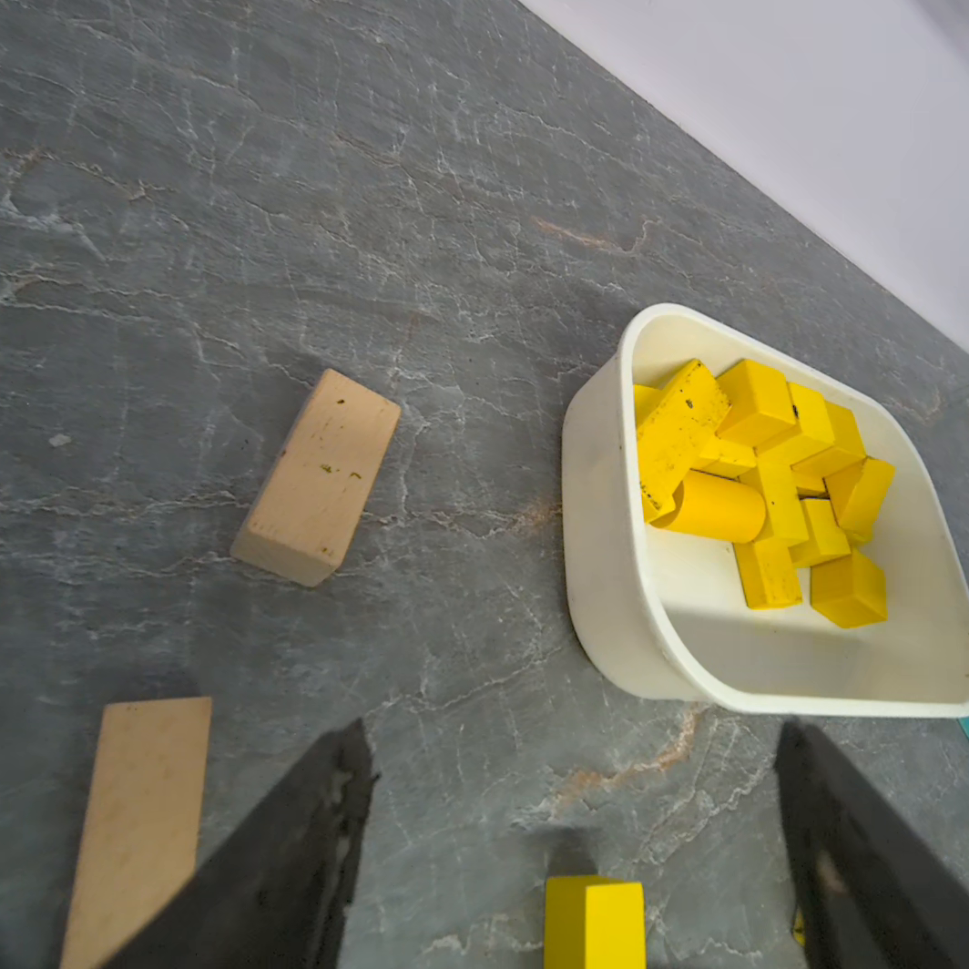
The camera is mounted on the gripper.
Between the yellow cube at (760, 414) and the white tub at (669, 631), which sits closer to the robot's fingertips?

The white tub

The yellow cube at (760, 414) doesn't move. Which direction in the frame, up or down, does the yellow block at (596, 923) have to travel to reach it?

Up

From the camera's point of view, does the yellow cube at (760, 414) need to move closer or farther to get to the yellow block at (596, 923)?

Closer

Taking the yellow cube at (760, 414) as the reference point, is the yellow block at (596, 923) to the right or to the left in the picture?

Left

